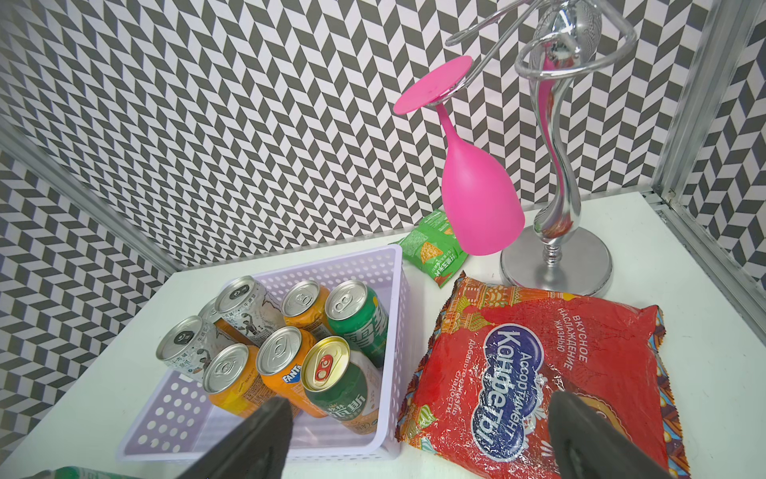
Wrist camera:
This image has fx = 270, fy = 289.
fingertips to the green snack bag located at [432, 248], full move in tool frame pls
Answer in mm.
45 right, 113 down and 351 forward
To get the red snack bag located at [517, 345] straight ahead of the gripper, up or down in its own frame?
down
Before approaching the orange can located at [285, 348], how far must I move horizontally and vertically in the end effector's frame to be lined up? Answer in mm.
133 left and 134 down
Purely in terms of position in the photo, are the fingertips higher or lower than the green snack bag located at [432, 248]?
lower
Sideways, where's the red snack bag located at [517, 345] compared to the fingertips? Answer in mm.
121 right
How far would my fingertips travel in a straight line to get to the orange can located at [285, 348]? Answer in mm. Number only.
246
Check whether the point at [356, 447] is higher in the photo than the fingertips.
no
